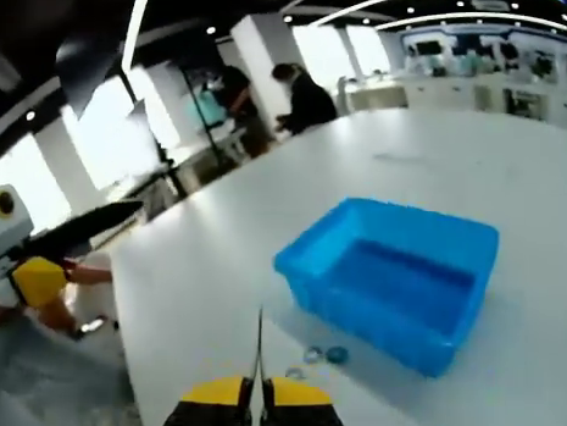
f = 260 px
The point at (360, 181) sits 44.7 cm from the camera.
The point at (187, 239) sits 47.5 cm from the camera.
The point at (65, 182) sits 310.8 cm from the camera.
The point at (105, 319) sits 69.8 cm from the camera.
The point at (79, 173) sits 324.6 cm from the camera.
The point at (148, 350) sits 23.8 cm from the camera.
